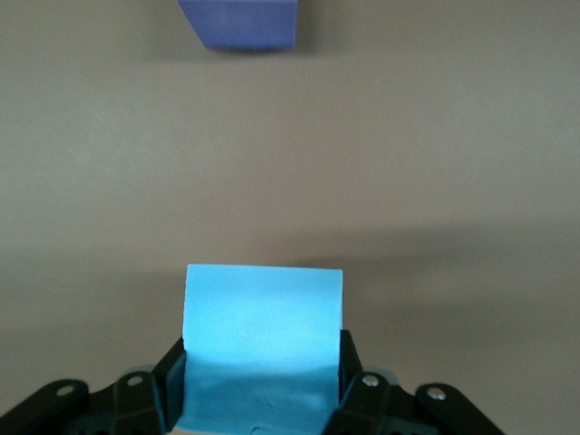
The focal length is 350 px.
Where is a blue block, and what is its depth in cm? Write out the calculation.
Pixel: (234, 24)
Edges: (192, 25), (295, 25)
Size in pixels = 295 - 192 = 103 px
Physical size: about 5.6 cm
Distance from the camera = focal length * physical size / size in pixels = 350 * 5.6 / 103 = 19.0 cm
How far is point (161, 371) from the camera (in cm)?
12.1
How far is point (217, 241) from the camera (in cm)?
23.6
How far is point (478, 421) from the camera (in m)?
0.094
